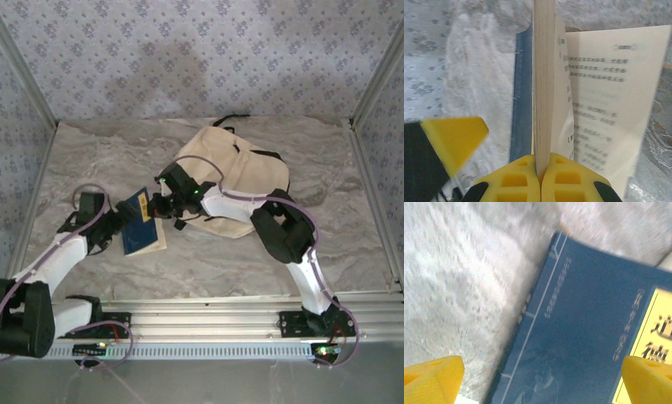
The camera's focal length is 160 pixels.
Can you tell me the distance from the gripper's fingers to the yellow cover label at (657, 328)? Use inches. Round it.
About 4 inches straight-line.
